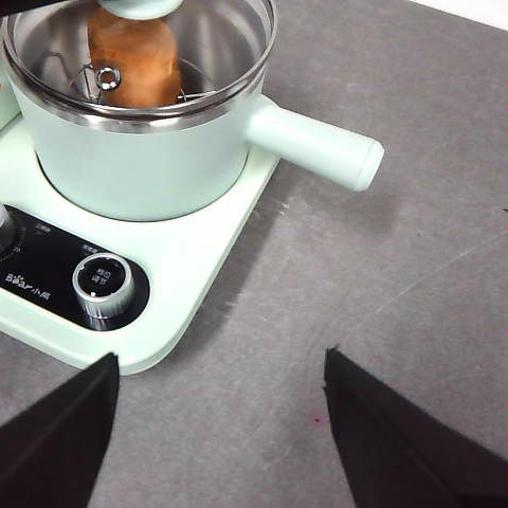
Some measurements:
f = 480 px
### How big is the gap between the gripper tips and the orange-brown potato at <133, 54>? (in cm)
21.3

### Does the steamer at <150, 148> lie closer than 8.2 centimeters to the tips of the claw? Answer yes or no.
no

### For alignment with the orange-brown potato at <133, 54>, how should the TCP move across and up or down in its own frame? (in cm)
left: 5.0, up: 7.9

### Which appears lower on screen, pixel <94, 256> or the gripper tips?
the gripper tips

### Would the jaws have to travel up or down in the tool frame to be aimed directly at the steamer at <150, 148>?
up

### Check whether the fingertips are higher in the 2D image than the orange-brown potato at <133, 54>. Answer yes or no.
no

